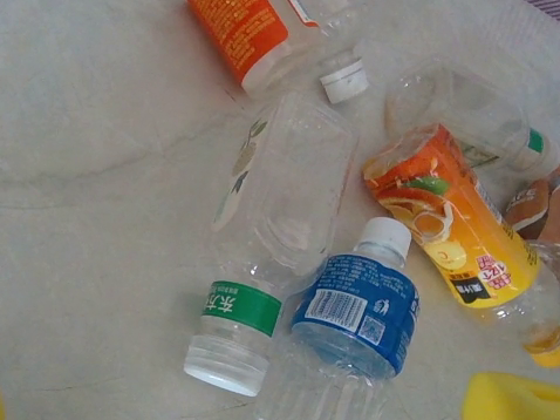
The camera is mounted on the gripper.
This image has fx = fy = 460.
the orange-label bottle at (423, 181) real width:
5 centimeters
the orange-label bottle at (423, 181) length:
13 centimeters
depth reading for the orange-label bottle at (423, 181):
30 centimeters
